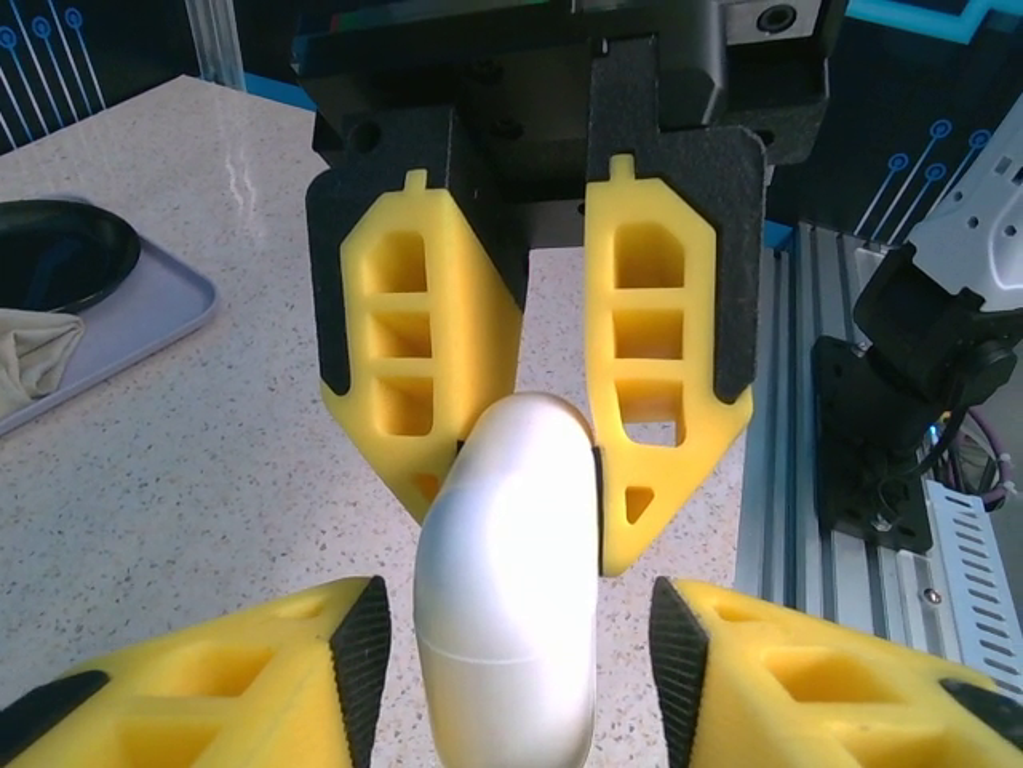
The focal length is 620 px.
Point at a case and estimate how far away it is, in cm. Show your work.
Position in the image: (509, 576)
Opposite edges: (414, 580), (597, 580)
Size in pixels = 597 - 414 = 183 px
True size ≈ 2.1 cm
Depth = focal length * true size / size in pixels = 620 * 2.1 / 183 = 7.1 cm
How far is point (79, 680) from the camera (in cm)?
6.1
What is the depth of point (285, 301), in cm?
48.4
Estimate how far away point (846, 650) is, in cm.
6.6
